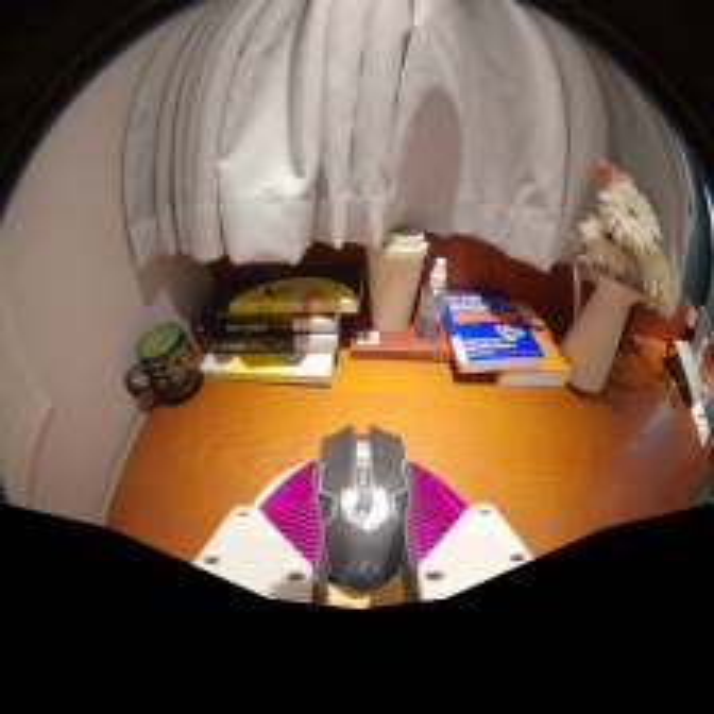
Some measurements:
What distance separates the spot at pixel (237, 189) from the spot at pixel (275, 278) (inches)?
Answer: About 9.9 in.
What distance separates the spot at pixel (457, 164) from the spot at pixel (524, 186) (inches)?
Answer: About 4.0 in.
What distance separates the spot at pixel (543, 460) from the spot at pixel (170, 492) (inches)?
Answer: About 19.3 in.
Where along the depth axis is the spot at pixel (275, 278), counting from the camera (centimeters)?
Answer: About 48.4 cm.
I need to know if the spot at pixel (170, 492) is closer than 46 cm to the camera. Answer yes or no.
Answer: Yes.
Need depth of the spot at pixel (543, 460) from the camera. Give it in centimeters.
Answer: About 29.5 cm.
